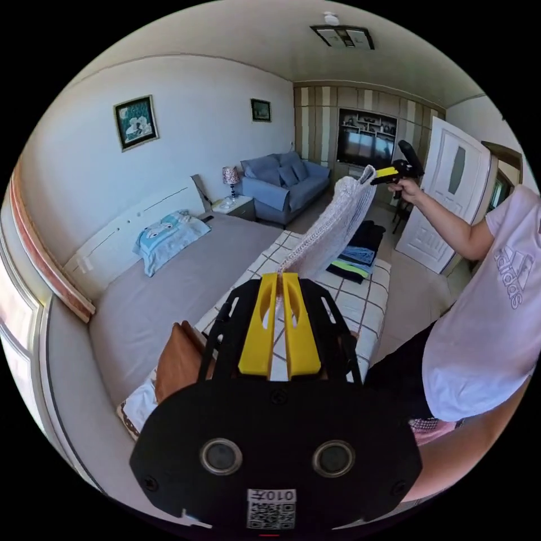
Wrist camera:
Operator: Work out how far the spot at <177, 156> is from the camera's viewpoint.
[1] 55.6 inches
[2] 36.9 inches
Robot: 1
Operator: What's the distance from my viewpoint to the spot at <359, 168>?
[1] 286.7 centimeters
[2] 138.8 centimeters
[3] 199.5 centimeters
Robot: 1
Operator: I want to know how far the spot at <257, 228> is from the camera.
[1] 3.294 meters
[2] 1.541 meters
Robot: 2
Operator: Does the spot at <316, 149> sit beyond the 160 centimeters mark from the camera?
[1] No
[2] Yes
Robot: 2
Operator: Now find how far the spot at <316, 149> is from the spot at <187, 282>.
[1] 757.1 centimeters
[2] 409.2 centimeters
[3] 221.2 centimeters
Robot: 2
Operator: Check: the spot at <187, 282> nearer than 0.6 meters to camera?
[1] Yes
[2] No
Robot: 2
